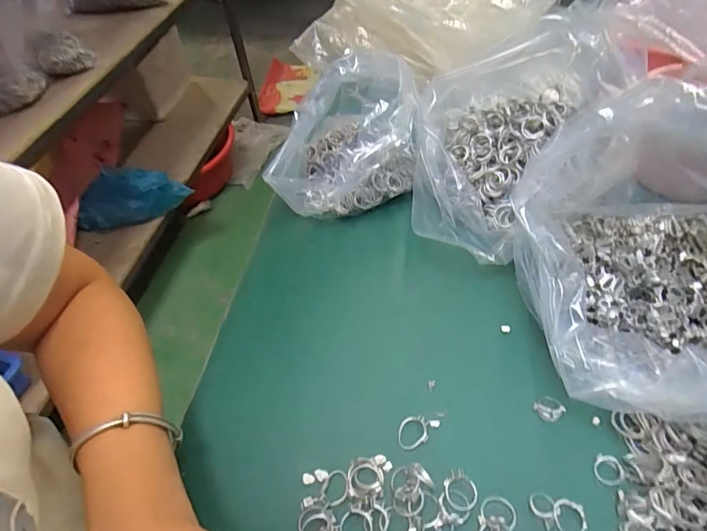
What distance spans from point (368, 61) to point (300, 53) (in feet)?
0.778

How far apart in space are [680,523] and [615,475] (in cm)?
4.1

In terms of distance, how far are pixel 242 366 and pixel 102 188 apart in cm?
100.8

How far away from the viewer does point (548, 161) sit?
311 mm

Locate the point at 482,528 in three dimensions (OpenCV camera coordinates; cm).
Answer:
(8.1, 16.4, 27.6)

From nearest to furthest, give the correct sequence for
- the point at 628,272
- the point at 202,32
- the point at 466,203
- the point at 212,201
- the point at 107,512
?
the point at 107,512 → the point at 628,272 → the point at 466,203 → the point at 212,201 → the point at 202,32

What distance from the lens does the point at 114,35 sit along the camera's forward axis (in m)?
1.010

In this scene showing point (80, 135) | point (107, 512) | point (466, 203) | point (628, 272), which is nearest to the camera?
point (107, 512)

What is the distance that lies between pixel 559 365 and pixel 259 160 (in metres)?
1.453

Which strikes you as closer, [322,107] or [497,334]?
[497,334]

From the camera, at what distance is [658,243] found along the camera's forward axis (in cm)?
31.4

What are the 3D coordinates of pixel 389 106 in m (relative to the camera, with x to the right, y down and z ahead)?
(0.034, -0.149, 0.415)

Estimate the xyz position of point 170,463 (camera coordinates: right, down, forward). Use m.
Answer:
(-0.104, 0.113, 0.253)

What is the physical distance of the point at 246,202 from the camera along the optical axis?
1481 millimetres

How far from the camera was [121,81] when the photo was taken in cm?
131.7

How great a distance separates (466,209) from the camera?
42.8cm

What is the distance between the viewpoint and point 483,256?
0.389 metres

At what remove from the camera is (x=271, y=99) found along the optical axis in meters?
1.803

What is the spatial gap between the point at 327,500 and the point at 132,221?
1064 millimetres

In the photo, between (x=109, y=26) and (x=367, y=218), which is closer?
(x=367, y=218)

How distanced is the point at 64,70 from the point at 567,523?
1120mm

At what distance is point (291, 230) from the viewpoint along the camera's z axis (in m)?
0.451

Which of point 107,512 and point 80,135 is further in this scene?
point 80,135
